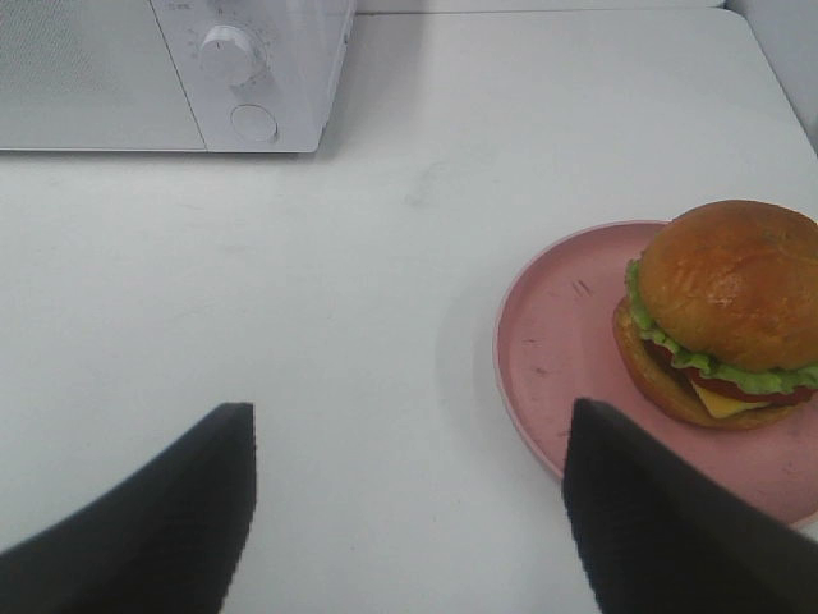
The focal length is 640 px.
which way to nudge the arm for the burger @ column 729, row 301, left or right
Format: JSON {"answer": "right"}
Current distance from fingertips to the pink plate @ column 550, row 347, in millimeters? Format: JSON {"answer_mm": 293}
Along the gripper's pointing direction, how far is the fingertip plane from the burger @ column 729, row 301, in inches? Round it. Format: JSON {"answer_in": 7}
